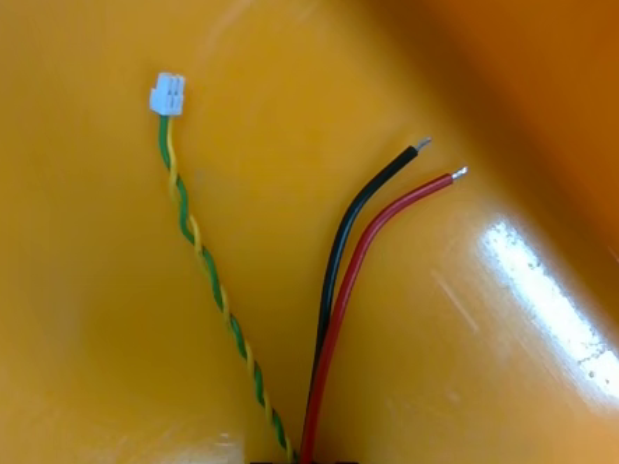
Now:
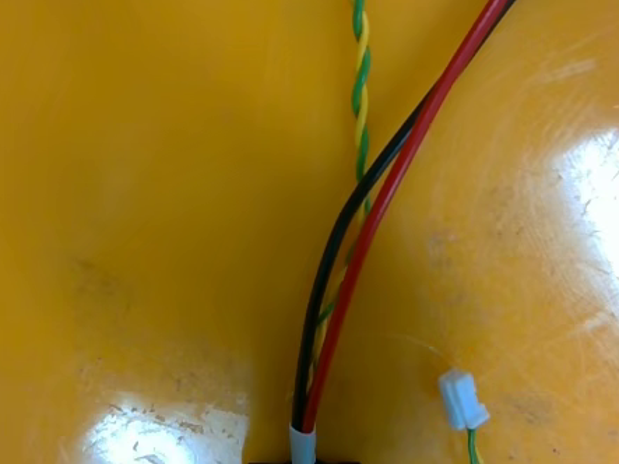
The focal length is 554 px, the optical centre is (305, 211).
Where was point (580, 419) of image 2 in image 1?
out of view
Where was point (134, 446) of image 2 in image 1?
out of view
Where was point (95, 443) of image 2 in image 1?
out of view
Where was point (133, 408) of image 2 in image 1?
out of view
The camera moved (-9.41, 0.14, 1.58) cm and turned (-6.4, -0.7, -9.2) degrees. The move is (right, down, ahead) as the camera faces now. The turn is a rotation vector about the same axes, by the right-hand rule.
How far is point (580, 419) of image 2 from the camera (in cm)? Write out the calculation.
Same point in image 1: out of view, so can't triangulate
Estimated depth ~ 9.3 cm
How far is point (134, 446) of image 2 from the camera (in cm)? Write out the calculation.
Same point in image 1: out of view, so can't triangulate
Estimated depth ~ 9.5 cm
